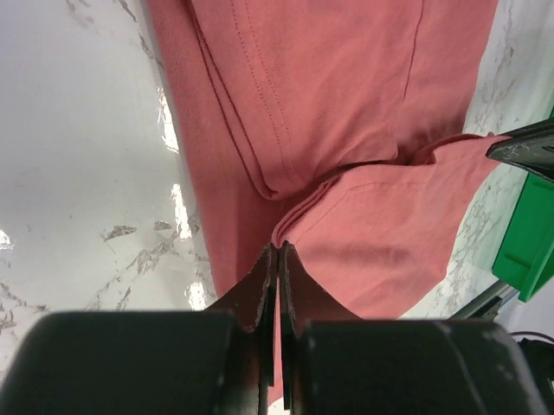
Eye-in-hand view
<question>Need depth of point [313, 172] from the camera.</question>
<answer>20.1 centimetres</answer>
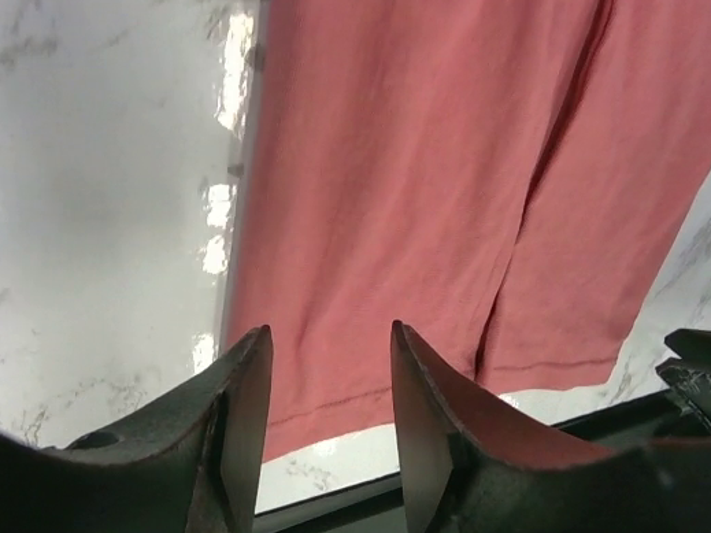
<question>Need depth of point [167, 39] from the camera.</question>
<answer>13.9 centimetres</answer>
